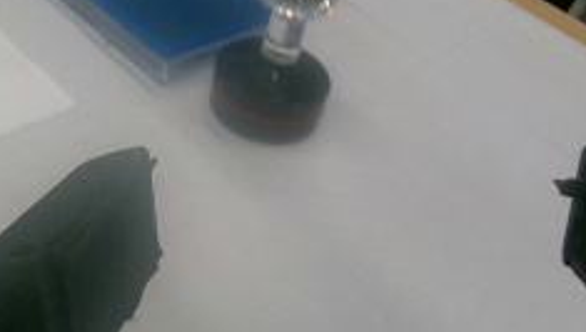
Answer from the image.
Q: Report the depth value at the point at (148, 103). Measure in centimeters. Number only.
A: 24.2
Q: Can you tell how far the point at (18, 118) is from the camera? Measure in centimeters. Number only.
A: 21.7
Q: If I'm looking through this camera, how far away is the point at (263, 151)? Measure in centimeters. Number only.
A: 23.8
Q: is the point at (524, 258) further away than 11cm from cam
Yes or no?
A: Yes
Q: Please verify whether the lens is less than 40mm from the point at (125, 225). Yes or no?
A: No
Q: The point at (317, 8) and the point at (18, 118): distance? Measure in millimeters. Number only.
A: 125
